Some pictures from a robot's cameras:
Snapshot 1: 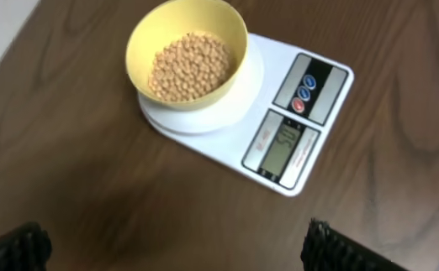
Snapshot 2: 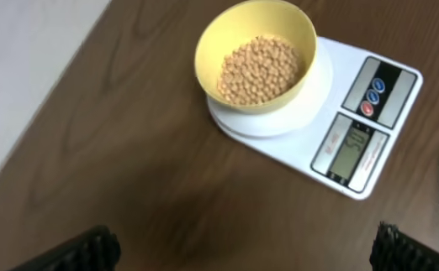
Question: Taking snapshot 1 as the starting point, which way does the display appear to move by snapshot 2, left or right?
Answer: right

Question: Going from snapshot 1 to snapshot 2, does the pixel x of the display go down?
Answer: no

